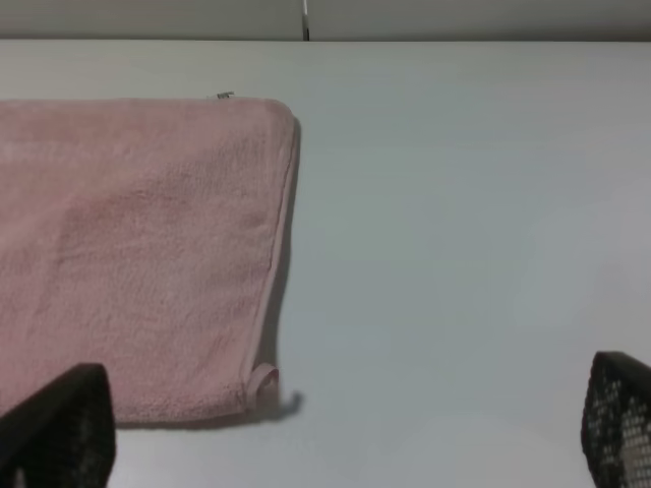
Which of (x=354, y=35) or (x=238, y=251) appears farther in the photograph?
(x=354, y=35)

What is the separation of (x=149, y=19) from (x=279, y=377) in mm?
442

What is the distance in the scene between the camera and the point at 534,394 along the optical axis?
392 mm

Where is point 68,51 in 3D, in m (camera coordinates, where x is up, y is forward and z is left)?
(0.204, 0.658, 0.273)

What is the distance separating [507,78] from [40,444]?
59.7 centimetres

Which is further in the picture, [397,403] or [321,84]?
[321,84]

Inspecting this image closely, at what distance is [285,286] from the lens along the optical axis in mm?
453

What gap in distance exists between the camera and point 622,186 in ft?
1.673

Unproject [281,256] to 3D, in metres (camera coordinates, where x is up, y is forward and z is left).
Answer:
(-0.009, 0.472, 0.036)

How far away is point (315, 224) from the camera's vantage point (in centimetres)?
49.3

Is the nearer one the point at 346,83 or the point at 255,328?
the point at 255,328

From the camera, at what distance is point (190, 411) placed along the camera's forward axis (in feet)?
1.238

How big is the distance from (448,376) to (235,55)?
0.414 metres

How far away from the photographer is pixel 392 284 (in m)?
0.451

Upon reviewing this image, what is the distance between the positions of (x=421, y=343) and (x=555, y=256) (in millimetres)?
129

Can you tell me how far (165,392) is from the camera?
38.8 cm

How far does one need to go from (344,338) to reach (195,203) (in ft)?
0.566

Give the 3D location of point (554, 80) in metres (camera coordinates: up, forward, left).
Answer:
(0.159, 0.605, -0.219)

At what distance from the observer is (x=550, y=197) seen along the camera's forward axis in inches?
19.81

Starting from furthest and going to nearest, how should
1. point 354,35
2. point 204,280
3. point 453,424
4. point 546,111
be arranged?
point 354,35 → point 546,111 → point 204,280 → point 453,424

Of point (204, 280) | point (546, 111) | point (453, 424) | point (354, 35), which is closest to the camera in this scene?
point (453, 424)

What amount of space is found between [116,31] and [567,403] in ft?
1.878

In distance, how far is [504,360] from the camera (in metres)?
0.408
